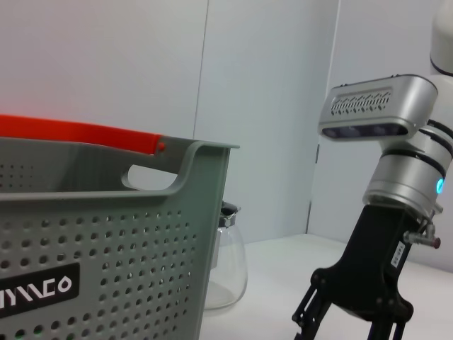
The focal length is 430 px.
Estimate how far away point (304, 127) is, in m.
0.920
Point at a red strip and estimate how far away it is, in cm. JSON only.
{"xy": [15, 127], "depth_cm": 46.6}
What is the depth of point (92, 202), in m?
0.259
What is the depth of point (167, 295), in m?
0.326
